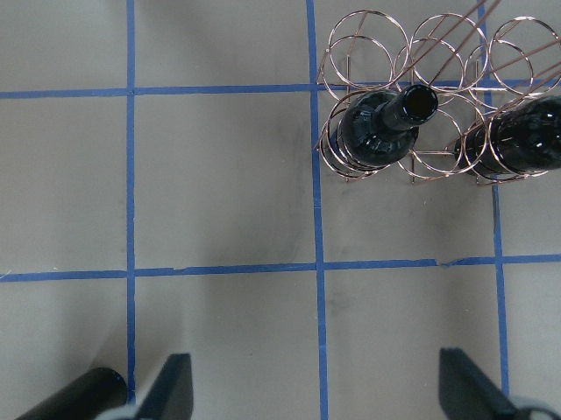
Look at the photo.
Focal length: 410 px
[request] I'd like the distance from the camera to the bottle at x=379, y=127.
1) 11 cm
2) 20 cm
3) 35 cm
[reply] 3) 35 cm
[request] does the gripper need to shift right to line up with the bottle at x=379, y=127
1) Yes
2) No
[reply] 1) Yes
